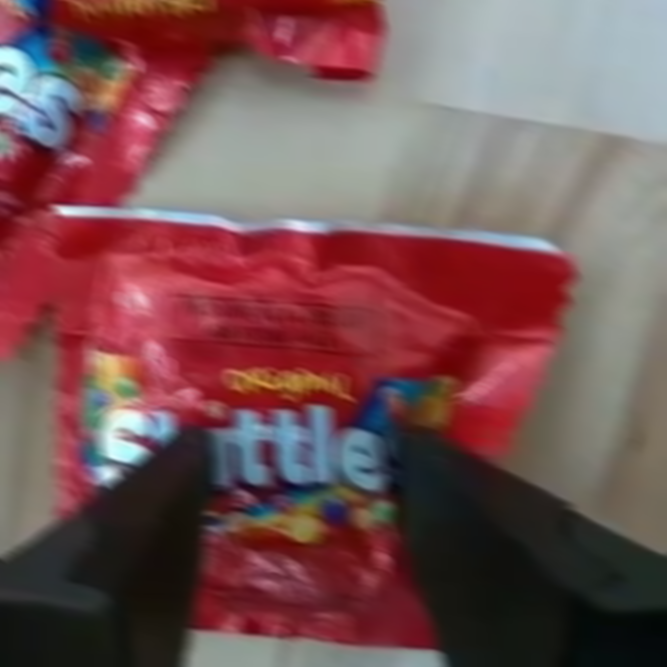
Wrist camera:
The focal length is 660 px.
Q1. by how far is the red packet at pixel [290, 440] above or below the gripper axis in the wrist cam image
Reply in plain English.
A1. A correction of 1.0 cm up.

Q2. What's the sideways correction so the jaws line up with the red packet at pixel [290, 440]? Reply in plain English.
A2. Roughly 0.4 cm left.

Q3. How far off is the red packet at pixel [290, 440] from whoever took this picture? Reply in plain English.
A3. About 9.3 cm.

